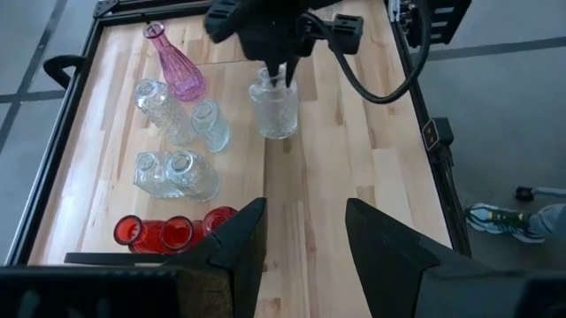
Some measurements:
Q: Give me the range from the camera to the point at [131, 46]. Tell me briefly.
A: The range from the camera to the point at [131, 46] is 0.714 m.
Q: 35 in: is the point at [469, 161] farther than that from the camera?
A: yes
